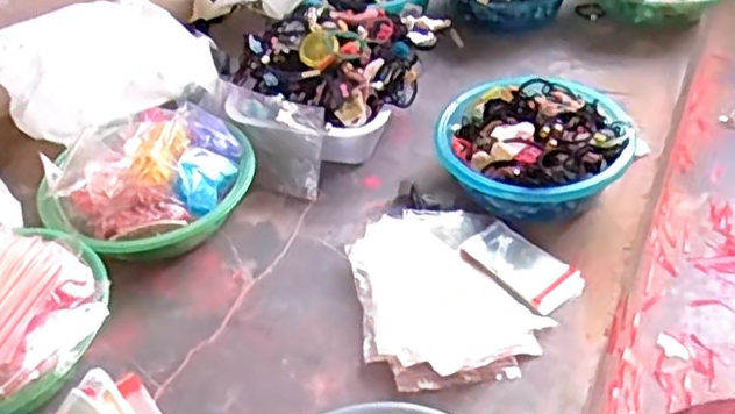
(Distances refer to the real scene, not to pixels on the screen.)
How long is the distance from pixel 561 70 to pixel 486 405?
1.982 feet

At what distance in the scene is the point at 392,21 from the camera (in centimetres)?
104.3

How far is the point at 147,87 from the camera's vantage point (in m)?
0.993

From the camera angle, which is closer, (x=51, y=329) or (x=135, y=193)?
(x=51, y=329)

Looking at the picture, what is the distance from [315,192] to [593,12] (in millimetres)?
609

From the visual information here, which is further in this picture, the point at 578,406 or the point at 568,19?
the point at 568,19

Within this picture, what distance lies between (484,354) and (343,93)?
371 mm

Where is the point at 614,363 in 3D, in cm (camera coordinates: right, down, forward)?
(30.6, 19.3, 95.7)

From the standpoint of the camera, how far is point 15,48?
102.7 centimetres

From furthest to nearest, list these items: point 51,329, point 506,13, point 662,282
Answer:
point 506,13 → point 662,282 → point 51,329

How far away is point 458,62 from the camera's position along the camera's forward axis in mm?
1163

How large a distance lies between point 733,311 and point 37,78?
0.967 metres

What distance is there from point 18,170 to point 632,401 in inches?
32.67

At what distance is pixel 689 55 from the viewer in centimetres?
115.2

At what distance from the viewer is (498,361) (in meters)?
0.753

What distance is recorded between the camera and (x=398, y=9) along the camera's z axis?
1.136m

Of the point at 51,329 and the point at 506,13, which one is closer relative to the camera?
the point at 51,329

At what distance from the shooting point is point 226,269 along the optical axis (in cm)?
87.6

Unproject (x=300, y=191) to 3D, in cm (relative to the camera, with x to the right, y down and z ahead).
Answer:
(-8.2, -2.0, 95.4)

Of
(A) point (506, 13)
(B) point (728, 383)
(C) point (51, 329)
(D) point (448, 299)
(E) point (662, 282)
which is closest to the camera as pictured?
(C) point (51, 329)

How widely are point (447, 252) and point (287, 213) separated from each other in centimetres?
20.7

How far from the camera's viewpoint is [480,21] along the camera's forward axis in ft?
3.934

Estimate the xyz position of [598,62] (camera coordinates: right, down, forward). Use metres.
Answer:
(0.351, -0.220, 1.156)
